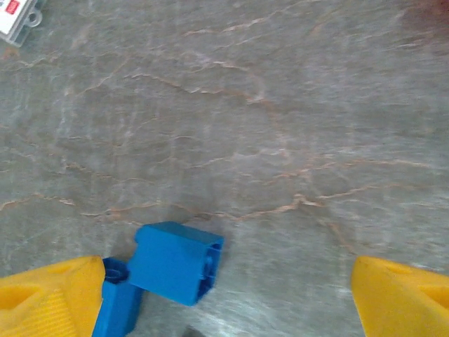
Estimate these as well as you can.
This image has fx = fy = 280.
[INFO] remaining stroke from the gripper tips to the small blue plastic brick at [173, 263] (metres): 0.04
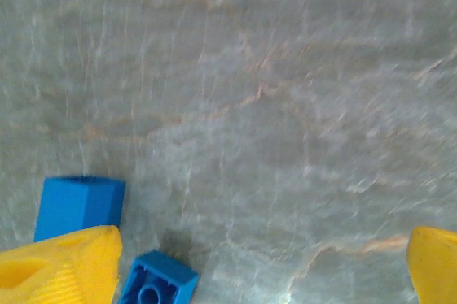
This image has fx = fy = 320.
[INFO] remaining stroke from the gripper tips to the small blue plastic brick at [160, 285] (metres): 0.05
